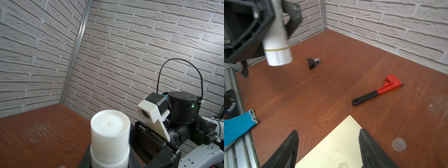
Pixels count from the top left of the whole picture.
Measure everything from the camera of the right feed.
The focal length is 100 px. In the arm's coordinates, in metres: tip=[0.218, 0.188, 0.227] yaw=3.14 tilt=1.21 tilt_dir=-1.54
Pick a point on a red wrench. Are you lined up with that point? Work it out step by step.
Red wrench: pixel (378, 90)
Spot straight below the gripper: (335, 160)
Offset right in the picture ≈ 0.181 m
Offset up in the picture ≈ 0.196 m
Picture right, in the arm's axes = (cos(yaw), sin(yaw)) = (cos(3.14), sin(3.14)) = (-1.000, 0.002)
Picture up, in the arm's axes = (-sin(yaw), cos(yaw)) = (-0.002, -1.000)
Move = offset right × picture right + offset up × picture up = 0.181 × (-1.000, 0.002) + 0.196 × (-0.002, -1.000) = (-0.181, -0.196) m
Goal = tip + move = (0.218, 0.188) + (-0.181, -0.196) = (0.037, -0.008) m
Distance to move = √((-0.181)² + (-0.196)²) = 0.267 m
Lined up (within 0.02 m)? 0.267 ≥ 0.02, so no
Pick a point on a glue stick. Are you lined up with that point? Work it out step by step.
Glue stick: pixel (277, 51)
Spot straight below the gripper: (335, 160)
Offset right in the picture ≈ -0.045 m
Offset up in the picture ≈ 0.059 m
Picture right, in the arm's axes = (cos(yaw), sin(yaw)) = (cos(3.14), sin(3.14)) = (-1.000, 0.002)
Picture up, in the arm's axes = (-sin(yaw), cos(yaw)) = (-0.002, -1.000)
Move = offset right × picture right + offset up × picture up = -0.045 × (-1.000, 0.002) + 0.059 × (-0.002, -1.000) = (0.045, -0.059) m
Goal = tip + move = (0.218, 0.188) + (0.045, -0.059) = (0.263, 0.129) m
Distance to move = √(0.045² + (-0.059)²) = 0.074 m
Lined up (within 0.02 m)? 0.074 ≥ 0.02, so no
